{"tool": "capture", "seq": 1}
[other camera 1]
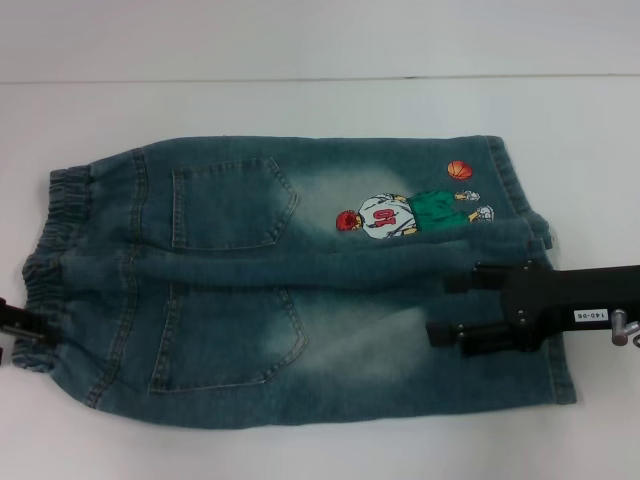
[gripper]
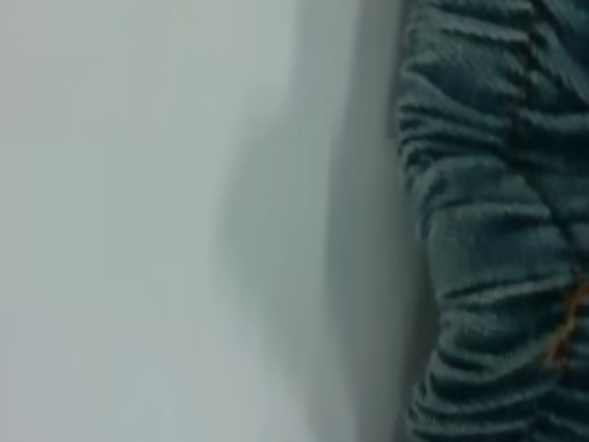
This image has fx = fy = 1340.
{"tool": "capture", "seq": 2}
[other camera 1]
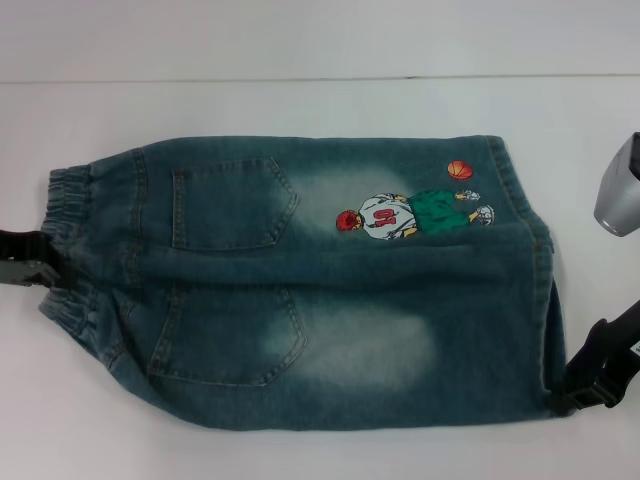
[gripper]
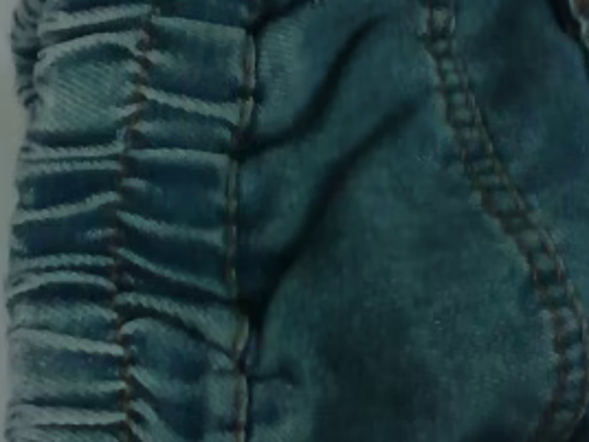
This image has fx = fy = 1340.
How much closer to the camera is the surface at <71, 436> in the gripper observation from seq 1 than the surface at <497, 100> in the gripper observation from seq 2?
9.1 cm
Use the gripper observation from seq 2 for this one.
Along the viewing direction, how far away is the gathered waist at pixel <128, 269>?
approximately 22.0 cm
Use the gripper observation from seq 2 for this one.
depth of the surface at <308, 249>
approximately 23.3 cm
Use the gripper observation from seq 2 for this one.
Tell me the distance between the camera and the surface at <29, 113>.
approximately 22.4 cm
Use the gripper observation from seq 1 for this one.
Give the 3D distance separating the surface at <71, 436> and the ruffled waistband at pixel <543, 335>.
approximately 7.0 cm
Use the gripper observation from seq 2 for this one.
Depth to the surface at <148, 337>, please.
approximately 21.8 cm
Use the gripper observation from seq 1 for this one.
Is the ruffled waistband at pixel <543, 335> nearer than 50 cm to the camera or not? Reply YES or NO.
YES
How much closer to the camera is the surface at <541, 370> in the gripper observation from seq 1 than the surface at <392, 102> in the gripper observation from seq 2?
5.7 cm
